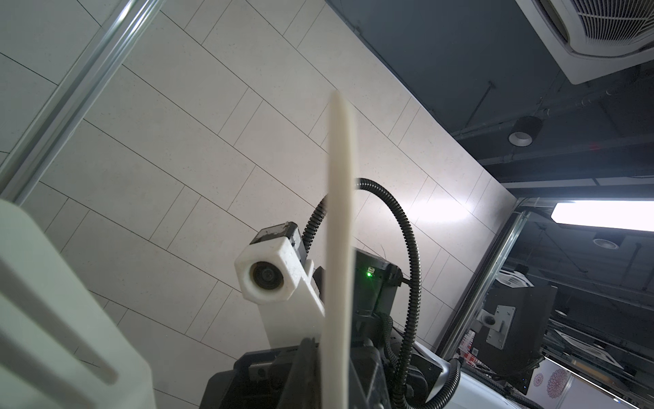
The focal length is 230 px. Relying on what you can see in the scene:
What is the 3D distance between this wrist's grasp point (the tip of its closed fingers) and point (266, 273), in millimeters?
62

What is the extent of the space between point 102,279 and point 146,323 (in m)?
0.119

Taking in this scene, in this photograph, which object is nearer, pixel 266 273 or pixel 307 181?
pixel 266 273

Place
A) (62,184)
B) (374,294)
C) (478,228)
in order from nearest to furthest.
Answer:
(374,294) < (62,184) < (478,228)

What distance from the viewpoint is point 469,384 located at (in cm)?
27.2

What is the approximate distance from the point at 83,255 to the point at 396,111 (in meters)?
0.754

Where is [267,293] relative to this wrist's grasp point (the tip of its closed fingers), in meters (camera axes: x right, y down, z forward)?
(-0.030, -0.005, 0.052)

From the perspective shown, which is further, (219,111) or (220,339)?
(220,339)

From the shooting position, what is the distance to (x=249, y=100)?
498 mm

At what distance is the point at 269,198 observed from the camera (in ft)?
1.734

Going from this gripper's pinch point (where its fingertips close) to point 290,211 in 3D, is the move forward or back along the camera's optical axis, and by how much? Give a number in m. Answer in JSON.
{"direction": "forward", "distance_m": 0.449}

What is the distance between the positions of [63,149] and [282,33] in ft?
1.568

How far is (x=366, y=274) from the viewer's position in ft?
0.703

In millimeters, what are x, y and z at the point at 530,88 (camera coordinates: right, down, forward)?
(1975, -1104, 2091)

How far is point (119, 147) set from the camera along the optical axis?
1.452 feet

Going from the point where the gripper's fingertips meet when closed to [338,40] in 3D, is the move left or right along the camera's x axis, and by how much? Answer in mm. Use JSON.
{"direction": "right", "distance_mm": 53}

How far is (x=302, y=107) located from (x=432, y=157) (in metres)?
0.381

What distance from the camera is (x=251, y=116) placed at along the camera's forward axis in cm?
50.2

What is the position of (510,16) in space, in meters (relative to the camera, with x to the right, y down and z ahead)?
(1.490, -1.435, 1.745)

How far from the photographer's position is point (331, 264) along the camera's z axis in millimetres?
71

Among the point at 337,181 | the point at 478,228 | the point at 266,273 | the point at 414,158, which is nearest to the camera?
the point at 337,181

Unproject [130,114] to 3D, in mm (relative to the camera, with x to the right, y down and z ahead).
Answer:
(-360, -189, 443)

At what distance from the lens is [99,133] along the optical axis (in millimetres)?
432

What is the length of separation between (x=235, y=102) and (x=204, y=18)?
159 mm

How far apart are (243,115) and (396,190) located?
0.417m

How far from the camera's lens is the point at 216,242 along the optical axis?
0.505m

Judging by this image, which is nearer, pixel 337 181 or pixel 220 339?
pixel 337 181
